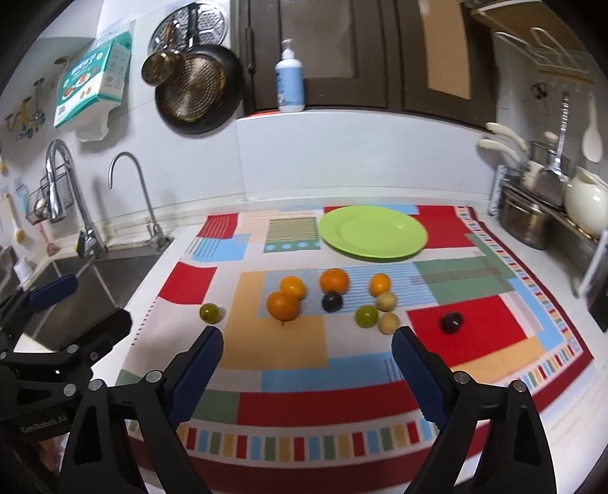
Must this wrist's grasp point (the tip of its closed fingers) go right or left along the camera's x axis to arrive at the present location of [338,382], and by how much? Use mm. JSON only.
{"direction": "right", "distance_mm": 30}

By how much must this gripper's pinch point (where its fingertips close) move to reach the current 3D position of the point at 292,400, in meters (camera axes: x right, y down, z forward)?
(-0.016, 0.100, 0.071)

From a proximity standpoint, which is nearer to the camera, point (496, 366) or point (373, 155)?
point (496, 366)

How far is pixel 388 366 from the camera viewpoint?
0.738 feet

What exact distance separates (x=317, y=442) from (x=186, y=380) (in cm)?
15.9

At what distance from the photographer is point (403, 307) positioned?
0.967 feet

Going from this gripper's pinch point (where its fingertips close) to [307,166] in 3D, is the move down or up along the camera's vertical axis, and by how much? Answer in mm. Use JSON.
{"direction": "up", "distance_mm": 254}

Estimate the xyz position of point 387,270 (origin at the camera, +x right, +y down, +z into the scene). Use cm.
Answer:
(12.9, 1.4, 36.3)

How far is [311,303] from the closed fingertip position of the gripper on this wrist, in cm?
18.5

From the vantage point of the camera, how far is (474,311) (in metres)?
0.27

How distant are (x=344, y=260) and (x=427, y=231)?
0.729 ft

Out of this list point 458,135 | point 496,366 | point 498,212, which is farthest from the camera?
point 498,212

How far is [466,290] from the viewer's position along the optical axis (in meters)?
0.31

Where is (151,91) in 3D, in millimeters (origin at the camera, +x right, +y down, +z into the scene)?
(-378, -411, 353)

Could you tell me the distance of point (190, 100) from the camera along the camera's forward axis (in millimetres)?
359

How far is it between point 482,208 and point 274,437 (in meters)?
0.74

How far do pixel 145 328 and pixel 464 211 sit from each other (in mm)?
742

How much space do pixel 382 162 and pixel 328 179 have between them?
136mm

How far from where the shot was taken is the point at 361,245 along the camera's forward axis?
42.0 centimetres

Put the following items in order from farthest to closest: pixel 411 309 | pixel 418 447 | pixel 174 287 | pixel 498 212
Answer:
1. pixel 498 212
2. pixel 174 287
3. pixel 411 309
4. pixel 418 447

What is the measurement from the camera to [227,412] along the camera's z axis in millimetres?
187

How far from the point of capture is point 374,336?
26.0 cm

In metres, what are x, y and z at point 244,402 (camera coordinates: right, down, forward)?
(-0.064, 0.141, 0.197)

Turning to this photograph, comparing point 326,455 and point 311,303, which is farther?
point 311,303

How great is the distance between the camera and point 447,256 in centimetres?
38.5

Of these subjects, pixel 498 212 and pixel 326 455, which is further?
pixel 498 212

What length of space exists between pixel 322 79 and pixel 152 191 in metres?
0.52
